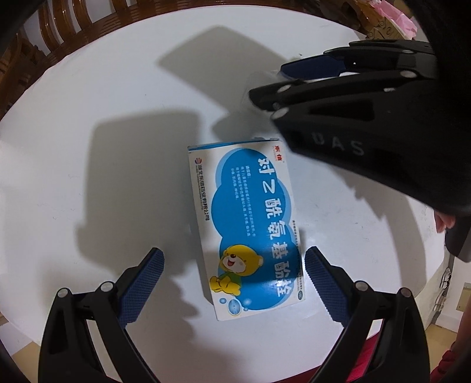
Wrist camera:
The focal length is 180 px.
1. What's the distance from my viewpoint to the medicine box at pixel (246, 230) (m)? Use a full sentence.
From where the picture was taken, the medicine box at pixel (246, 230) is about 0.104 m away.
2. Tell me if the medicine box at pixel (246, 230) would slide into a 0.03 m opening without touching the sides. Answer yes or no.
no
3. Estimate depth: the white tabletop at pixel (102, 97). Give it in m. Use a full sentence.
The distance from the camera to the white tabletop at pixel (102, 97) is 0.123 m.
